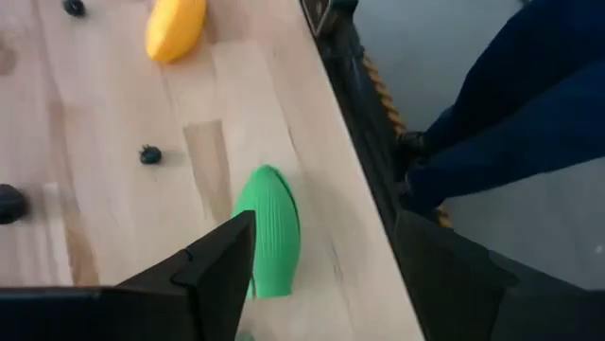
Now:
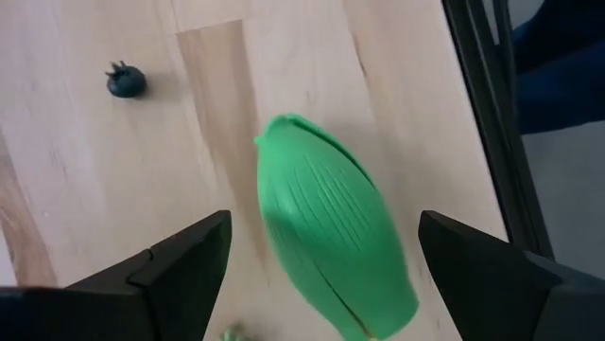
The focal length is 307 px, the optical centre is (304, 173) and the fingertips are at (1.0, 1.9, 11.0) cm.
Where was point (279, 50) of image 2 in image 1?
[243, 136]
